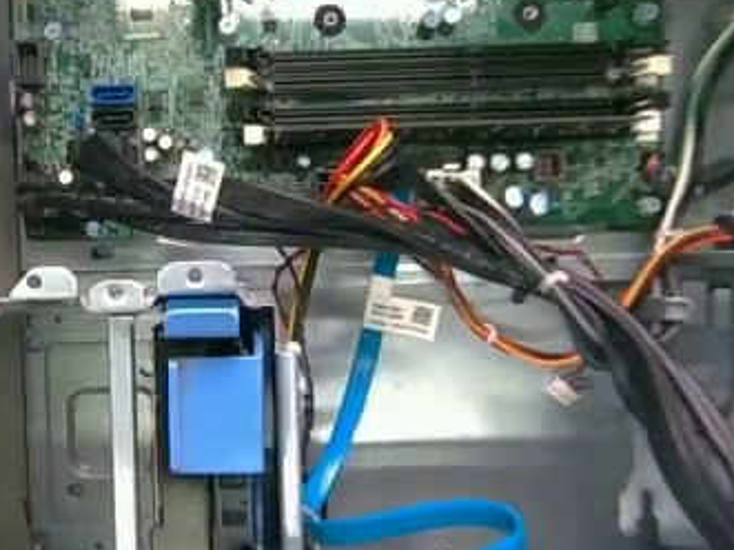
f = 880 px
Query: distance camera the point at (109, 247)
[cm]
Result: 33.5 cm.
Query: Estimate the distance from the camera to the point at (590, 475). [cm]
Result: 36.8 cm.
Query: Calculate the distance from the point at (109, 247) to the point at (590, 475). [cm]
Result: 21.3 cm.
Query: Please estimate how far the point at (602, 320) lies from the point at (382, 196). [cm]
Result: 7.8 cm.
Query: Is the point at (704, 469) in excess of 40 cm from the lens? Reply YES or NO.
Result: NO.
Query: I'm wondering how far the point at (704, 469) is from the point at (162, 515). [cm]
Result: 14.2 cm.
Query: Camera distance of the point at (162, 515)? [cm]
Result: 19.7 cm.
